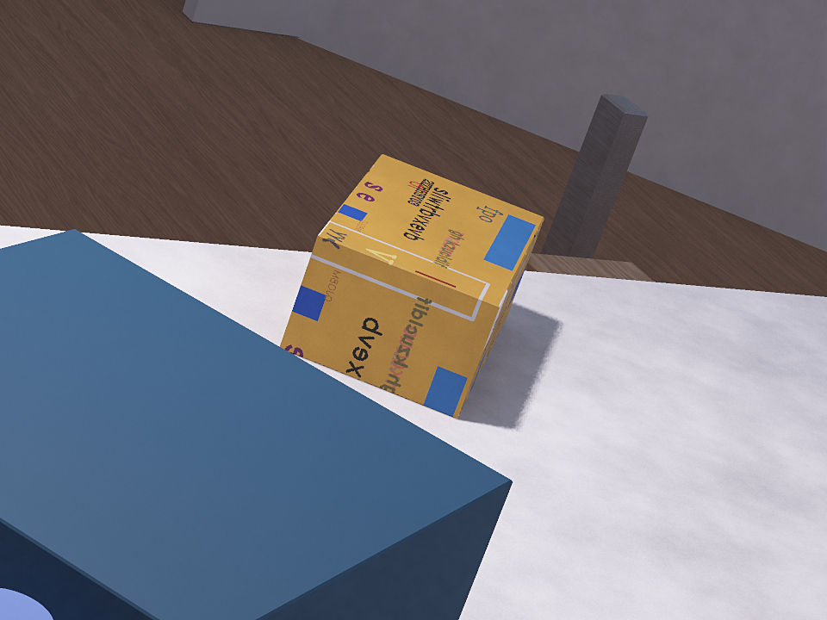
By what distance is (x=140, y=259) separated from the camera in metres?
1.250

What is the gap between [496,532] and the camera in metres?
1.104

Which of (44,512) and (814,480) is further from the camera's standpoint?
(814,480)

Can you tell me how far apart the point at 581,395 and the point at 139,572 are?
53.9cm

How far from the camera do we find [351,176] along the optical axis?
12.391 ft

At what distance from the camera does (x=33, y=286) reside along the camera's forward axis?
937 mm

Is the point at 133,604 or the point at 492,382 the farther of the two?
the point at 492,382

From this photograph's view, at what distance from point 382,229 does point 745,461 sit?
23.0 cm

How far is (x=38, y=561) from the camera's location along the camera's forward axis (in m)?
0.768

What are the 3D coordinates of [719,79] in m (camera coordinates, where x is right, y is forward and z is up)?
(0.526, 4.172, 0.396)

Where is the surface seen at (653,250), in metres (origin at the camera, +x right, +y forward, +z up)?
(0.388, 3.929, 0.097)

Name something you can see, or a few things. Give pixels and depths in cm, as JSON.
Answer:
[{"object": "box", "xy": [412, 284], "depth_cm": 118.1}]

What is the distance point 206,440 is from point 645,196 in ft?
10.959

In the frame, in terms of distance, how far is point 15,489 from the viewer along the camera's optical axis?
792 millimetres

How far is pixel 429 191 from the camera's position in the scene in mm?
1291

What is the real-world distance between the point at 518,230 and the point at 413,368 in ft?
0.408

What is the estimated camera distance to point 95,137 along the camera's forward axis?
3.565 meters
